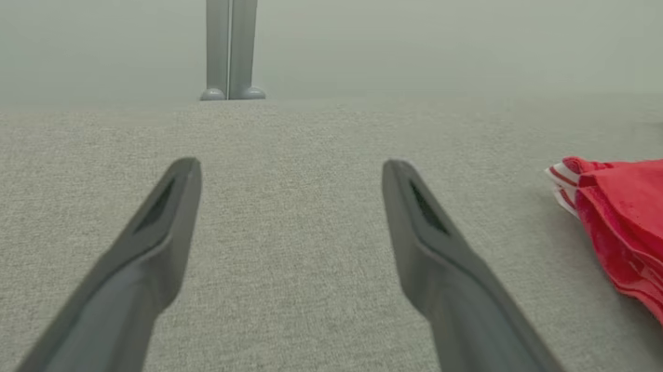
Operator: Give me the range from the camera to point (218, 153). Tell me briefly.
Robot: 31.6 cm or so.
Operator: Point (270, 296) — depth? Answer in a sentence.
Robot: The depth is 22.4 cm.
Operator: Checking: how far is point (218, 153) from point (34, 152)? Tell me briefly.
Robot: Just about 12.7 cm.
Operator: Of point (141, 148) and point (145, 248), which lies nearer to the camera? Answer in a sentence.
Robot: Point (145, 248) is closer.
